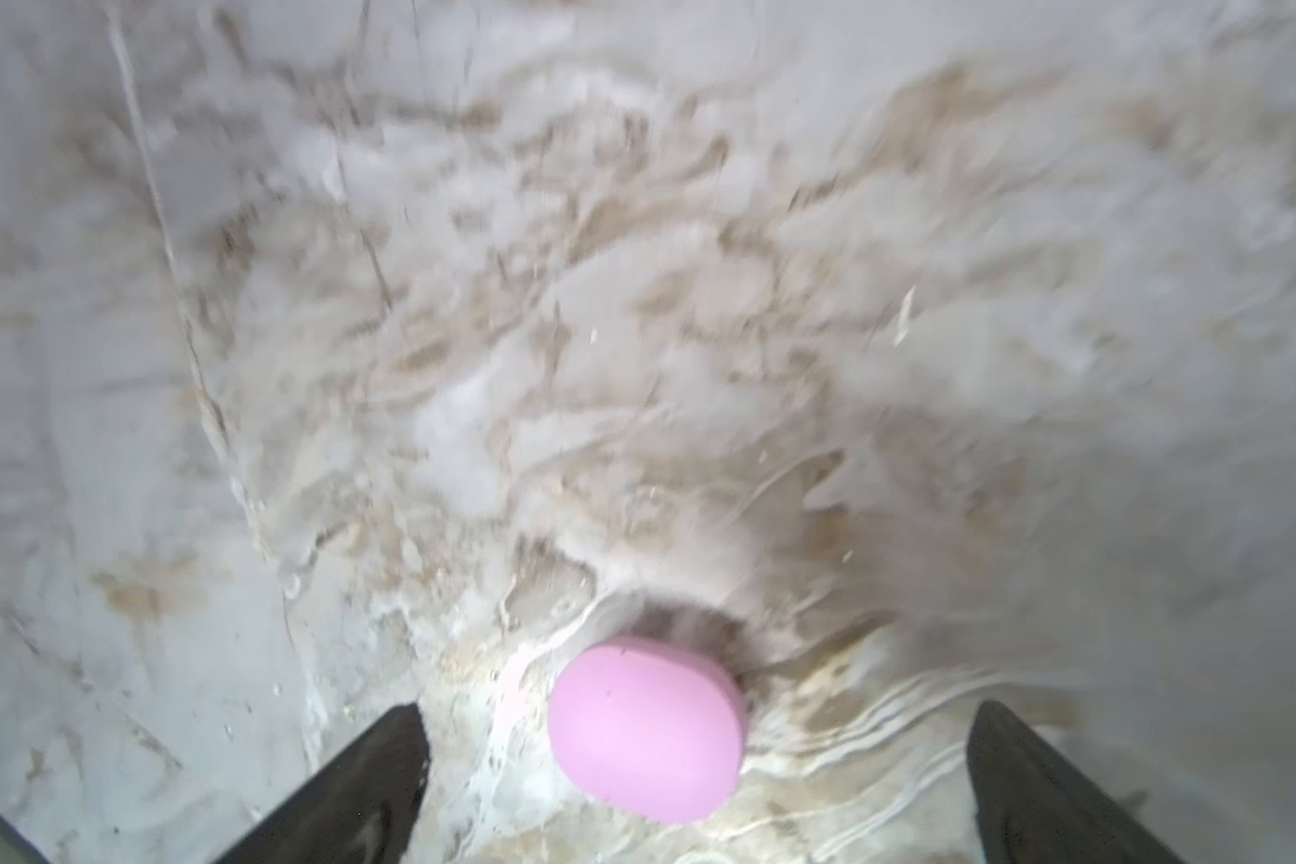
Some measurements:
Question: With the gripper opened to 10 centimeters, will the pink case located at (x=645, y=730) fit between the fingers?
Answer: yes

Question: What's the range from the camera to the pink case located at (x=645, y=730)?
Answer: 16.6 centimeters

